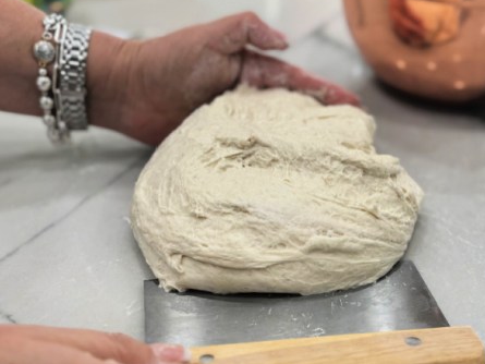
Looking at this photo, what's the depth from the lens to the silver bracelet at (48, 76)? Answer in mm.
489 mm
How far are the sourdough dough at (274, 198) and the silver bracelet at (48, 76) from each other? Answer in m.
0.166 m
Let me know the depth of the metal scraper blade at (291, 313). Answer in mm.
401 mm
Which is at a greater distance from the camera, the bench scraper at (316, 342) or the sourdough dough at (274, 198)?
the sourdough dough
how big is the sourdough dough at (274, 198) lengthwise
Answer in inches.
5.7 in
